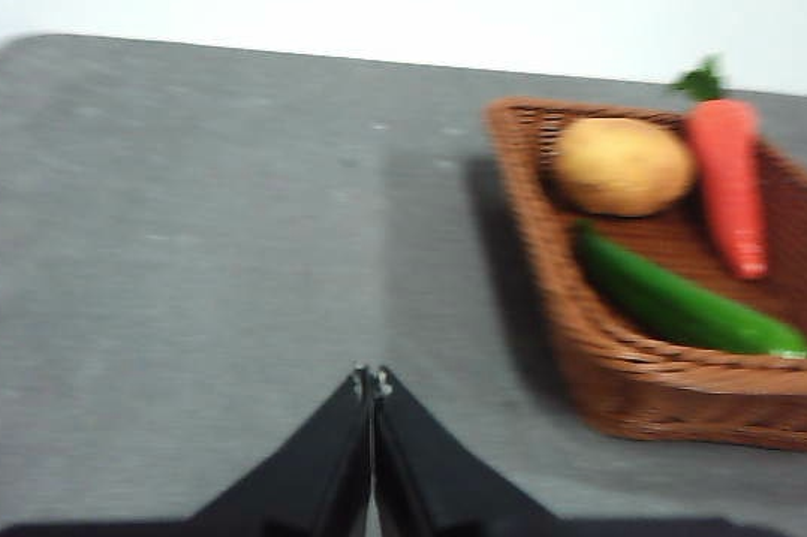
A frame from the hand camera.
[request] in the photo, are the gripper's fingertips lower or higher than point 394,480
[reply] higher
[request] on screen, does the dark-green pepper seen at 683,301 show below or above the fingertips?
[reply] above
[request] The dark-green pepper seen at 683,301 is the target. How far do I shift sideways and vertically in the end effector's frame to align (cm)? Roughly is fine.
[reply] 15 cm to the right, then 6 cm down
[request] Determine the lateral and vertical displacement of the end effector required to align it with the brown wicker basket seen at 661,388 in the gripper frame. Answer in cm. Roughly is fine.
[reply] 10 cm to the right, then 6 cm down
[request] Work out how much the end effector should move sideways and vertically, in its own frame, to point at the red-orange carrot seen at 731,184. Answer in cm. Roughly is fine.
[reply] 22 cm to the right, then 4 cm down
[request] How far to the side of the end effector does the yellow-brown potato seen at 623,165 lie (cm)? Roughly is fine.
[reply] 15 cm to the right
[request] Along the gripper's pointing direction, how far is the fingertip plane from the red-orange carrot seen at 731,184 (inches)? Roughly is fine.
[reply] 11 in
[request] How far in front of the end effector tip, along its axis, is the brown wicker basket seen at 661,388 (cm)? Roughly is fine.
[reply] 9 cm
